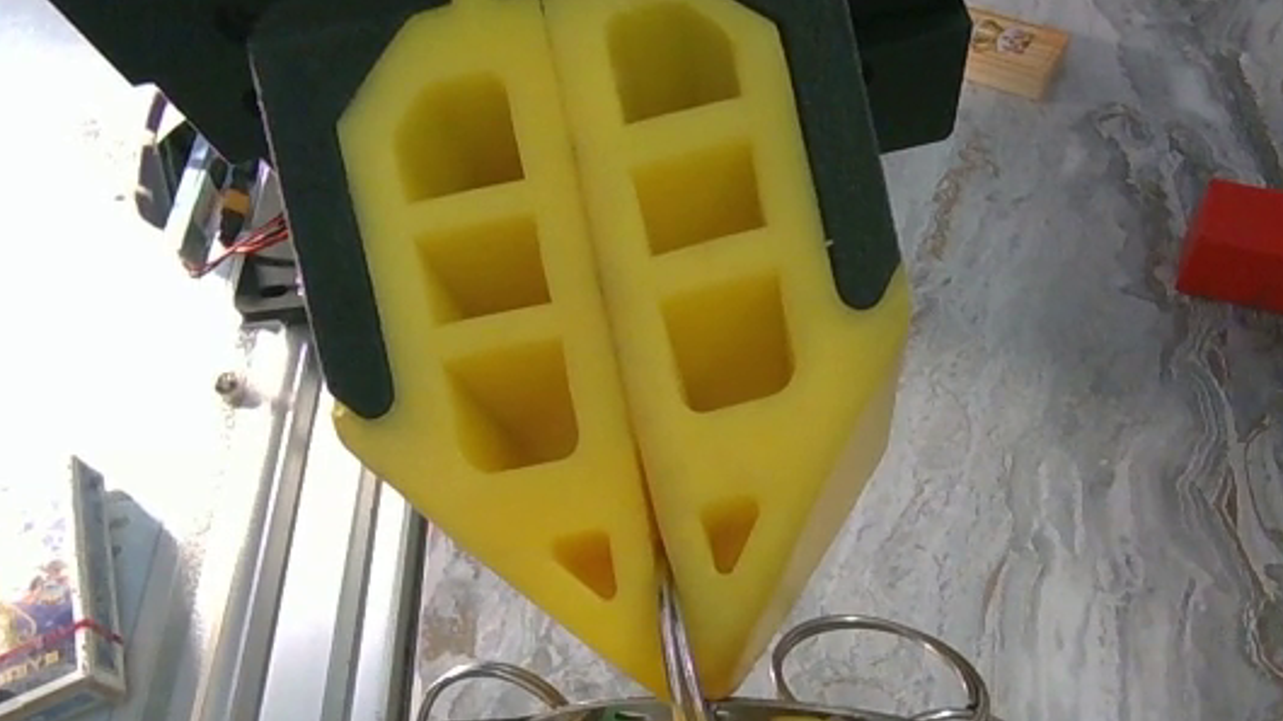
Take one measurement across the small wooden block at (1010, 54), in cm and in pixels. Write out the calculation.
Physical size ≈ 3.0 cm
Edge pixels: (1001, 87), (1019, 22)
Size in pixels = √((1019 − 1001)² + (87 − 22)²) = 67 px
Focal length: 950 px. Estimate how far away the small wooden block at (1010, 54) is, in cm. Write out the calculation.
Depth = focal length × physical size ÷ size in pixels = 950 × 3.0 ÷ 67 = 42.5 cm
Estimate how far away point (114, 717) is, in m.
0.295
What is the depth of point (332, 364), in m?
0.082
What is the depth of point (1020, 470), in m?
0.309
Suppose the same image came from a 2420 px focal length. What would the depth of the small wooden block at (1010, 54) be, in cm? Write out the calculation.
Depth = focal length × physical size ÷ size in pixels = 2420 × 3.0 ÷ 67 = 108.4 cm
